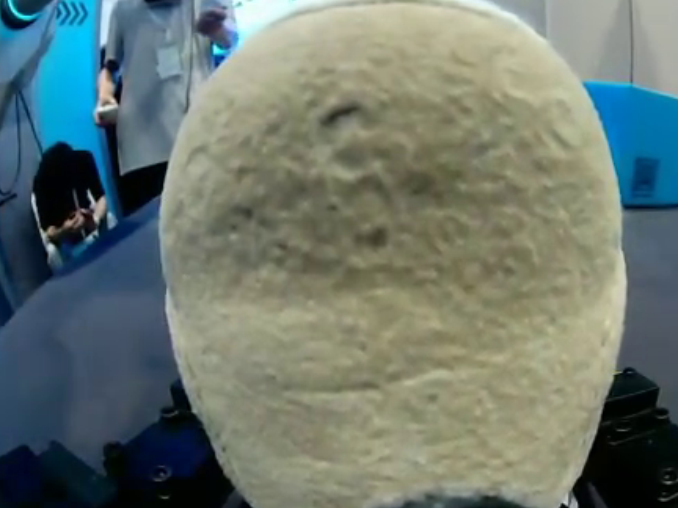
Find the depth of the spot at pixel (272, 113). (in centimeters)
~4.3 centimeters.
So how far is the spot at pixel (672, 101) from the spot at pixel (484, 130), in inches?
~15.7 inches.
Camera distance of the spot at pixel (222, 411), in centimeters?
~5.3 centimeters.
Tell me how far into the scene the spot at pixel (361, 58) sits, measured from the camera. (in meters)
~0.039 meters.
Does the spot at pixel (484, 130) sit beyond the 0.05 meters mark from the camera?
No.
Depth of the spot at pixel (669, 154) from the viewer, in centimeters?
~22.1 centimeters.
